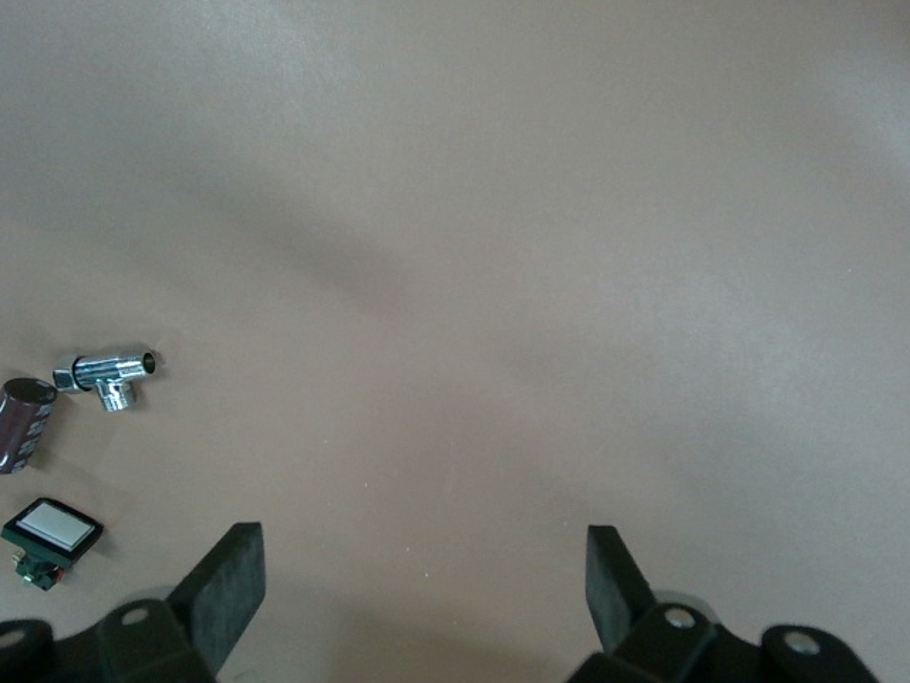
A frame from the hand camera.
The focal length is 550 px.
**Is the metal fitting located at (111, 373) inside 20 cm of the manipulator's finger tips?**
No

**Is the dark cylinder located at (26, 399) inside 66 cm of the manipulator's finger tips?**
Yes

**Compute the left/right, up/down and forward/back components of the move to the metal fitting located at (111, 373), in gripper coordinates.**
Left 21.6 cm, up 2.9 cm, forward 19.4 cm

